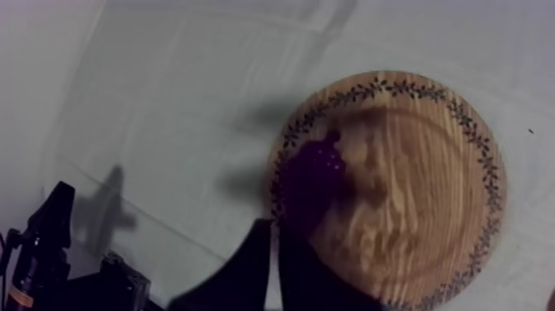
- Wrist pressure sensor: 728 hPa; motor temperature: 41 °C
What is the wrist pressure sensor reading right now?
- The wrist pressure sensor reads 728 hPa.
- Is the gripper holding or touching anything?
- Possibly a dark purple object at its fingertips, but contact isn't clear.
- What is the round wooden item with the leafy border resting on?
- It is resting on a surface covered with a pale cloth or sheet.
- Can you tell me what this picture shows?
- A dark gripper reaches over a round wooden plate or board with a leafy border and a dark purple object on it, set on a pale surface, with some black equipment at the lower left.
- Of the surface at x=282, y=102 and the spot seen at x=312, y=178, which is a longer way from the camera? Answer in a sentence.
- The surface at x=282, y=102 lies farther out.
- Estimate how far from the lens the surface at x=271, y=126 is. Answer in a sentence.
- That's 16.7 inches.
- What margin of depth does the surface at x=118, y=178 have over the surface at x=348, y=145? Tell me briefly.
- About 3.4 inches further away.
